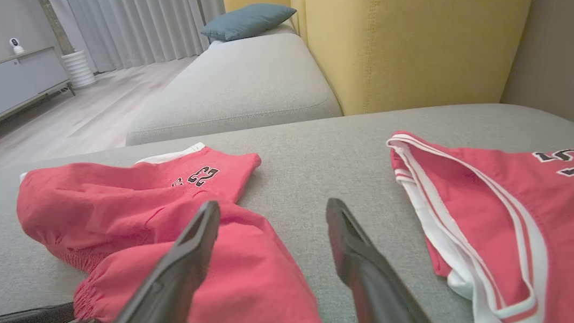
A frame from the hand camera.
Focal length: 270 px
whats closer to the camera the spot at pixel 117,20 or the shorts at 139,208
Return JSON. Answer: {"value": "shorts at 139,208"}
How far from the cushion at 251,22 is the shorts at 139,208? Report lengths in cm. A rough figure will do. Return JSON. Answer: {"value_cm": 162}
I need to know if the cushion at 251,22 is closer than 300 centimetres to the camera. Return JSON. Answer: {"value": true}
Does the spot at pixel 0,14 sit beyond the 100 centimetres mark from the camera? Return JSON. Answer: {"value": true}
Distance of the spot at pixel 117,20 relative to the spot at pixel 394,87? Report lengths in cm. A rough figure will do. Return JSON. Answer: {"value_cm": 403}
Need depth of the spot at pixel 141,171 from the camera. Report lengths in cm. A rough figure will do. Return JSON. Answer: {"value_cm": 29}
